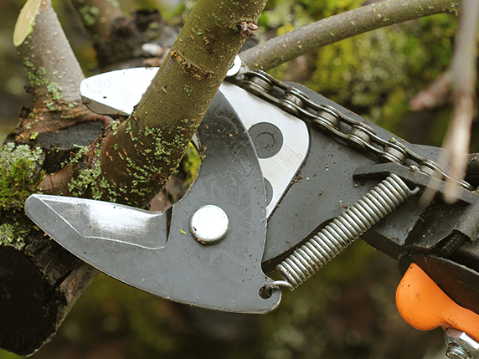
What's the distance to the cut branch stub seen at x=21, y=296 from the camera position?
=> About 232 mm from the camera.
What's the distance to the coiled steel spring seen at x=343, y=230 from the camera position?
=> About 211 mm from the camera.
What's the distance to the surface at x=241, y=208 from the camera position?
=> About 215 mm from the camera.
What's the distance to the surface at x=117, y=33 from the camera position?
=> About 331 mm from the camera.
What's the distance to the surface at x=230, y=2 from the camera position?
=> About 169 mm from the camera.
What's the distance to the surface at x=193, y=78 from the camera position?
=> About 186 mm from the camera.
